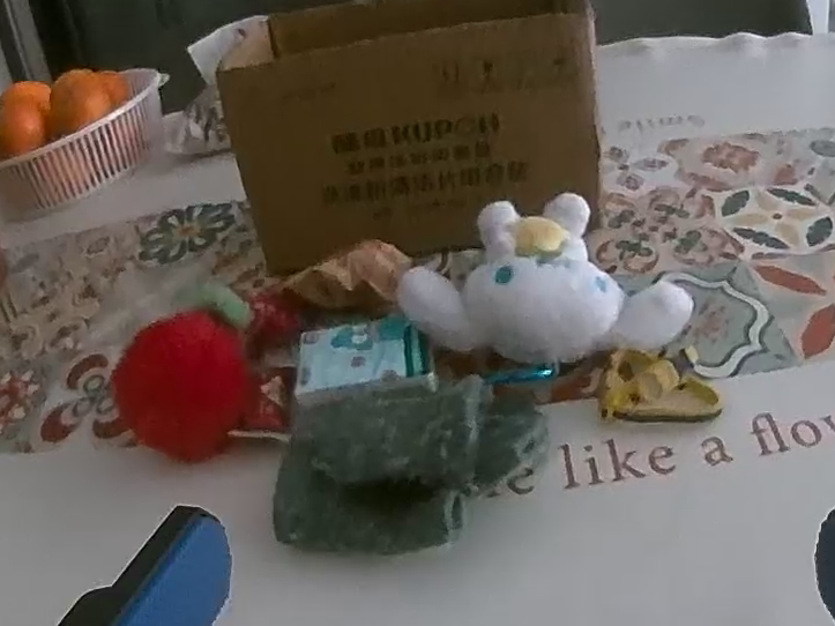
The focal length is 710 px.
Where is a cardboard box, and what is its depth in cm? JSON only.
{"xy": [396, 114], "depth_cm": 41.2}
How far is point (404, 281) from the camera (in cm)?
36.6
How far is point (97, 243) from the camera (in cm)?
55.9
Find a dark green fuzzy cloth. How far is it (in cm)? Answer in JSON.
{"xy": [384, 469], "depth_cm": 28.4}
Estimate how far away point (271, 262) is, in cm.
46.8
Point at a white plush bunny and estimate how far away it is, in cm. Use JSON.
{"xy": [538, 303], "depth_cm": 34.5}
